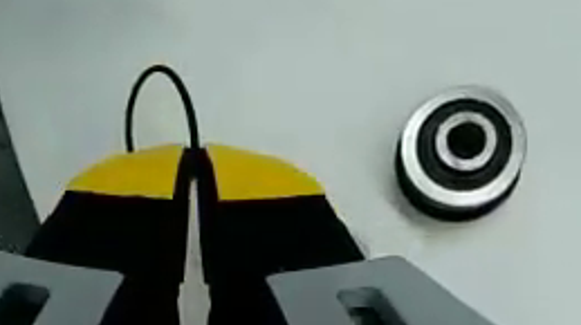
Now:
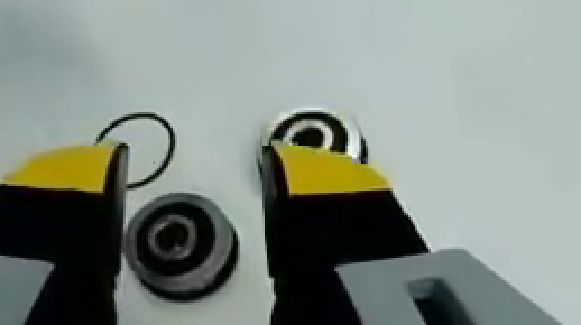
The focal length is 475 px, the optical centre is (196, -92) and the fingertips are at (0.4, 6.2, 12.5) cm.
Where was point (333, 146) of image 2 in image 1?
[497, 148]
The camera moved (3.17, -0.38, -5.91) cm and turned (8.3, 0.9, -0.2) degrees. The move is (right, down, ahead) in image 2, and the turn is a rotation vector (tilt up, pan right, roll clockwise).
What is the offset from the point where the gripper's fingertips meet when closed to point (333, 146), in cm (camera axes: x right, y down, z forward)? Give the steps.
Match in image 1: (497, 148)
Lens distortion: too large to triangulate
Estimated depth ≈ 15.6 cm
Right of the camera ≈ 5.1 cm
Down from the camera ≈ 8.9 cm
Offset = (right, down, depth) - fingertips = (5.1, 8.9, 15.6) - (0.4, 6.2, 12.5) = (4.7, 2.7, 3.1) cm
Would closing now pinch that exact spot? no
